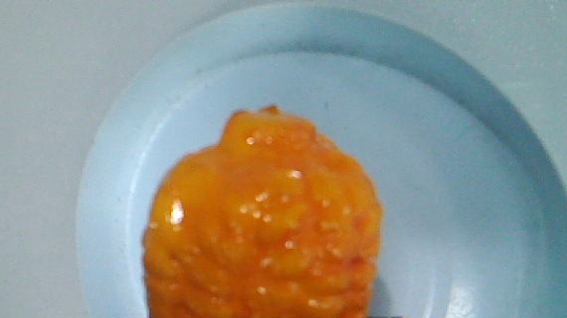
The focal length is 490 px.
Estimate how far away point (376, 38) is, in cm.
16.1
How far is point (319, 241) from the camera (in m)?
0.082
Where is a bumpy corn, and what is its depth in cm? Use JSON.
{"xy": [261, 236], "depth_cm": 8.0}
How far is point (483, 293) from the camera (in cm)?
16.3
